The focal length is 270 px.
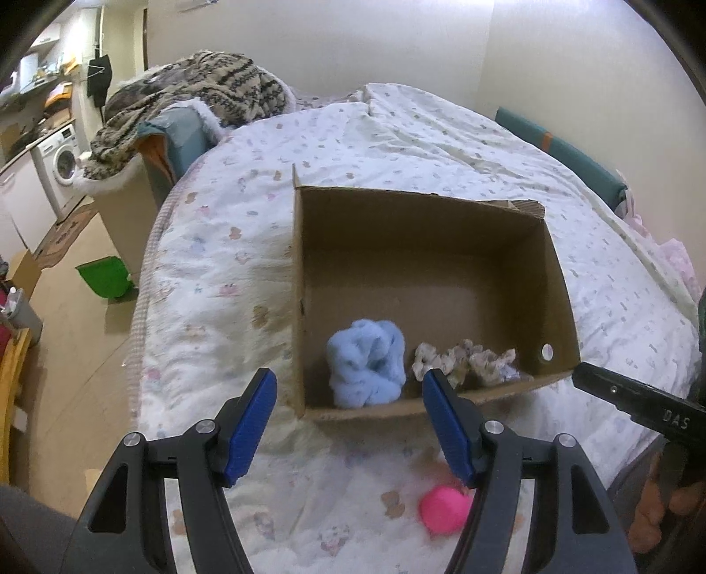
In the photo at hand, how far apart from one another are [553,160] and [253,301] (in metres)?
1.246

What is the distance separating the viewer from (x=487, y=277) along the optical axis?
332mm

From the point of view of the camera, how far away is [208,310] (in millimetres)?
285

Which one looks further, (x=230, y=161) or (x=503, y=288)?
(x=230, y=161)

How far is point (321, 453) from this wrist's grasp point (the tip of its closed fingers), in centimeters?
12.8

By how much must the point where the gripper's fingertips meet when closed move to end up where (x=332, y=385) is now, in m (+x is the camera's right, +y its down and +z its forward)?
(-0.013, 0.033, 0.079)

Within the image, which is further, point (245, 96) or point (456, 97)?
point (456, 97)

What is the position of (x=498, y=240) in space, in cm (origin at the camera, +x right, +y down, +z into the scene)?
(18.7, -7.6, 29.9)

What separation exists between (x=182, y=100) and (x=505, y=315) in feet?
2.428

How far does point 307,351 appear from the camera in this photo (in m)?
0.270

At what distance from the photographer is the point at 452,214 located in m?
0.256

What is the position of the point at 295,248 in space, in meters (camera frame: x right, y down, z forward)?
(-0.040, -0.038, 0.197)

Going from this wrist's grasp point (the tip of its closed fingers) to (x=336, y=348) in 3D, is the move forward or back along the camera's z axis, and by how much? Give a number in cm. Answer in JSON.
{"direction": "forward", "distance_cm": 7.2}

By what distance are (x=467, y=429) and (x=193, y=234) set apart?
1.272 ft

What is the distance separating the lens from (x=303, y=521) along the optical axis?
17.1cm

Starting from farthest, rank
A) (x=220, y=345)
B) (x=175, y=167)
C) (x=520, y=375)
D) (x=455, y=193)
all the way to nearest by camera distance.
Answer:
(x=455, y=193) > (x=175, y=167) > (x=220, y=345) > (x=520, y=375)

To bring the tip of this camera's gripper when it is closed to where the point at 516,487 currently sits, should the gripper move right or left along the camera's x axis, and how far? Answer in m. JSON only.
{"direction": "right", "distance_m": 0.042}

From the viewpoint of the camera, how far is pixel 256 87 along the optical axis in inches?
25.29

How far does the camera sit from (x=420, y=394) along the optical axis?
259 mm

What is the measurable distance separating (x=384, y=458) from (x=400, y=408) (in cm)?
7.6

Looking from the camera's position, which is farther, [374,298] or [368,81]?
[368,81]

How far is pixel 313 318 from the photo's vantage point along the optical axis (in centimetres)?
28.5

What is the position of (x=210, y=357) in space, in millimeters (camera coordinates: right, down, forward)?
(-149, 61, 260)

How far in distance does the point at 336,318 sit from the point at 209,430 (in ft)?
0.725

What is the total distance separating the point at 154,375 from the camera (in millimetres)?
237

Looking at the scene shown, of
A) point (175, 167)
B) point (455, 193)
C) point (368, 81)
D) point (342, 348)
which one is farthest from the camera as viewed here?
point (368, 81)

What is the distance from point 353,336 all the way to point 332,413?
0.062m
